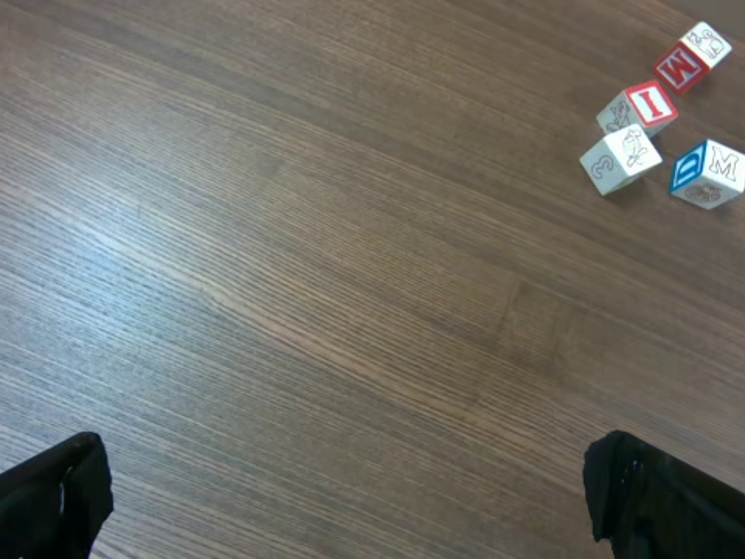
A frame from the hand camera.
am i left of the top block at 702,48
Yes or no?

Yes.

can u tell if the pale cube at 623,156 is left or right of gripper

Right.

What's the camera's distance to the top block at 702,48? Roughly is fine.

Around 349 mm.

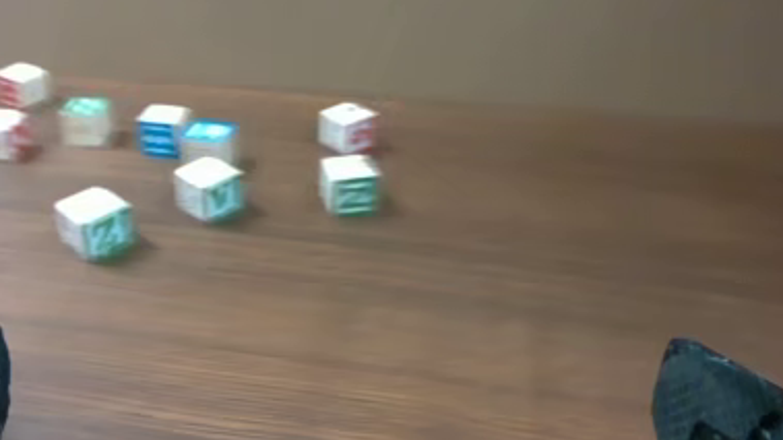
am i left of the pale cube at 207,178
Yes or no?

No.

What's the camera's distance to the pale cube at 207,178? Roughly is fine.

Around 443 mm.

